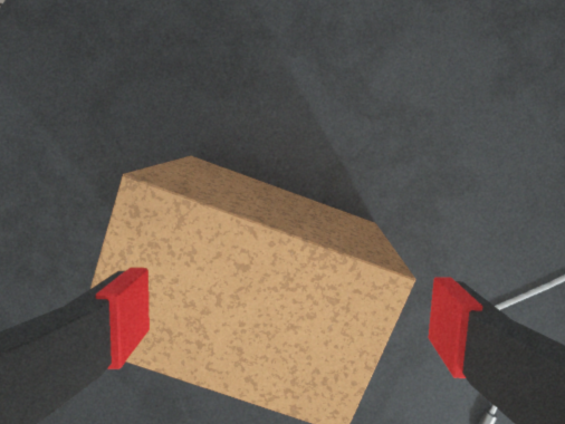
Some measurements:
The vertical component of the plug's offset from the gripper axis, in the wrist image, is 17.6 centimeters down.
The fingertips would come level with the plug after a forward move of 12.9 centimeters.
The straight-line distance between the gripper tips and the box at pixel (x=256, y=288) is 5.2 centimeters.
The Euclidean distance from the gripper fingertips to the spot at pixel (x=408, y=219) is 15.9 centimeters.
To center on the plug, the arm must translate right.
